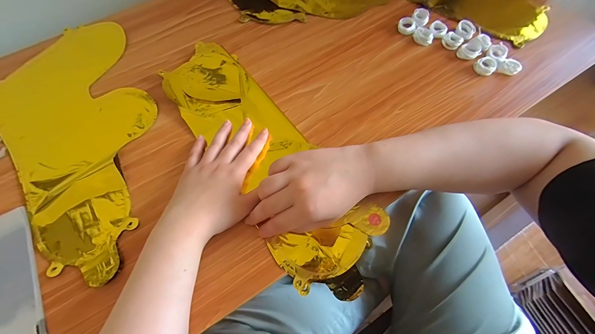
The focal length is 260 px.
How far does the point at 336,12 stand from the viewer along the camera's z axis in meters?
0.48

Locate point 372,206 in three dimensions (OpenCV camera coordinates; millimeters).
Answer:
(92, 49, 323)

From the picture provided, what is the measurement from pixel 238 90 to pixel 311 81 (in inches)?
4.52

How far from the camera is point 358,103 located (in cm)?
39.5

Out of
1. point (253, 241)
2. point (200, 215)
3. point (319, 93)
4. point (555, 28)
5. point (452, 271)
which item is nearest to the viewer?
point (200, 215)

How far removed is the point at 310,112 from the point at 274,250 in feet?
0.66

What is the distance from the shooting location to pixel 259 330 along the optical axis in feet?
1.38

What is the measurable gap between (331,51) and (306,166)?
25.1cm

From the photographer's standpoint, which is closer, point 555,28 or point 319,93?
point 319,93

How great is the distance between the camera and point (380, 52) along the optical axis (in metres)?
0.43

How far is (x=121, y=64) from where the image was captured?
434 mm

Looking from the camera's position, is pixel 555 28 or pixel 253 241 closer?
pixel 253 241

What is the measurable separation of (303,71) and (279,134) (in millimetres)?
125

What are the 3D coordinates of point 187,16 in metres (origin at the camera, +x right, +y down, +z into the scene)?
(-0.198, -0.273, 0.476)

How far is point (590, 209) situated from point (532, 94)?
26.3 cm

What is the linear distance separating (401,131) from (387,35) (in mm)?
188

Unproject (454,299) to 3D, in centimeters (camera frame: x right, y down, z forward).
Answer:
(26.7, 22.5, 44.7)

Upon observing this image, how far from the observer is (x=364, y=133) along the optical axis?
0.37 metres

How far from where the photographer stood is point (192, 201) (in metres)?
0.29

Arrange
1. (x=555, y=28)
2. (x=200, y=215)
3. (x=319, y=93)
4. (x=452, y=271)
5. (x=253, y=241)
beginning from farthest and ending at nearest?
(x=555, y=28) → (x=452, y=271) → (x=319, y=93) → (x=253, y=241) → (x=200, y=215)

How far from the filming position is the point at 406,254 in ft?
1.56

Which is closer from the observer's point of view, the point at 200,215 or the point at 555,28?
the point at 200,215

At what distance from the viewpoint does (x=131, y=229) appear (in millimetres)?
324
